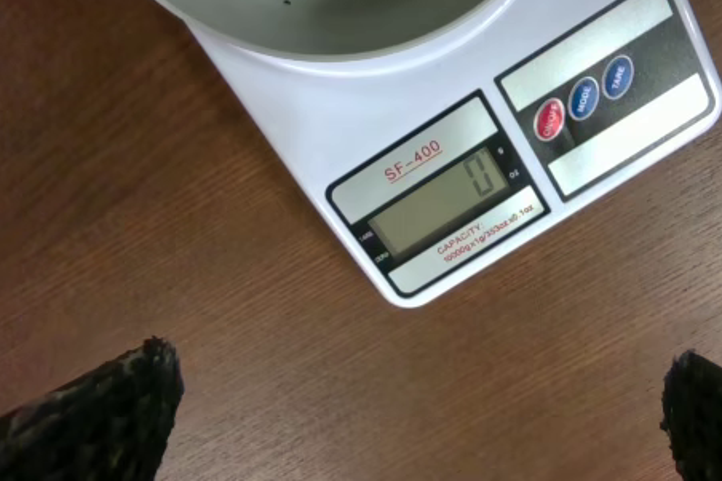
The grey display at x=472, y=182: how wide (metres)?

Approx. 0.018 metres

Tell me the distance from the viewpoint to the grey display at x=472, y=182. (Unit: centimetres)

Approx. 19.5 centimetres

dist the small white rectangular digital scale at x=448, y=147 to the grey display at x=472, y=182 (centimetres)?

Approx. 1.6 centimetres

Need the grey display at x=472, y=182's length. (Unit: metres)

Approx. 0.052 metres

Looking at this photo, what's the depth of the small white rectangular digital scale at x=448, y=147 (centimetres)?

Approx. 19.1 centimetres

